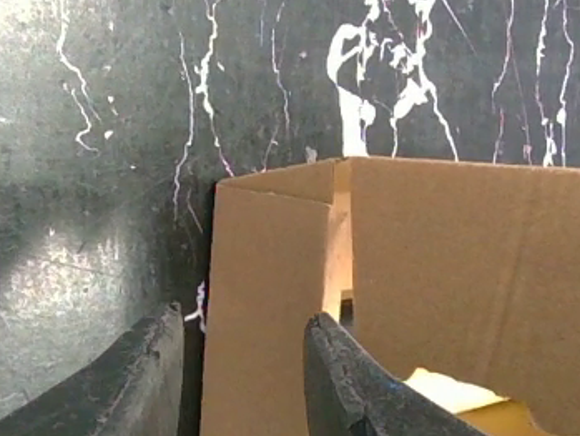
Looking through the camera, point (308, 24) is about 23.0 cm away.
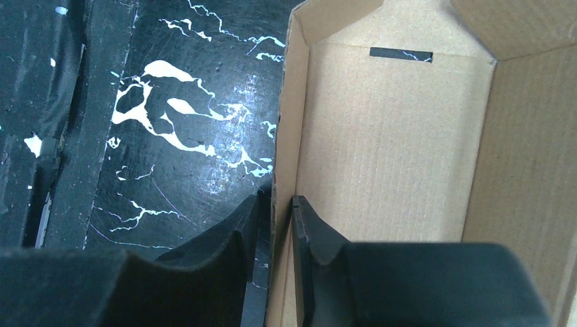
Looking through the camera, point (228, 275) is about 8.5 cm away.
